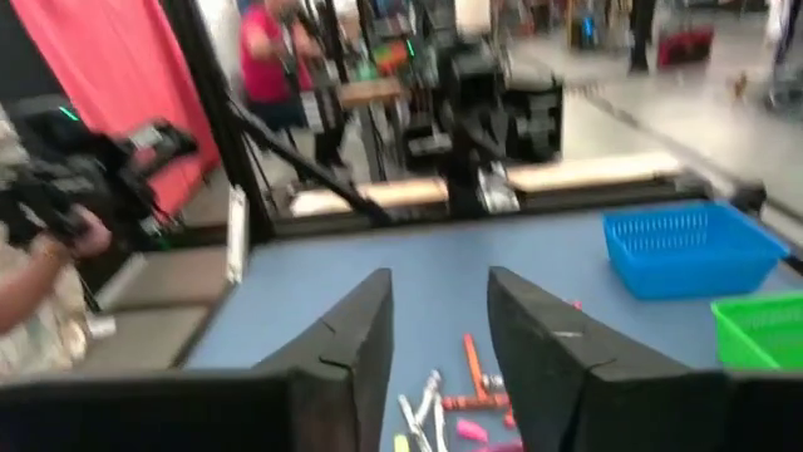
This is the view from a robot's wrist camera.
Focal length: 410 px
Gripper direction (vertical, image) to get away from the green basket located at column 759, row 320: up.
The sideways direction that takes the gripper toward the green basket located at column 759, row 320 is right.
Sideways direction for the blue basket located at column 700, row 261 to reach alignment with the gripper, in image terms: left.
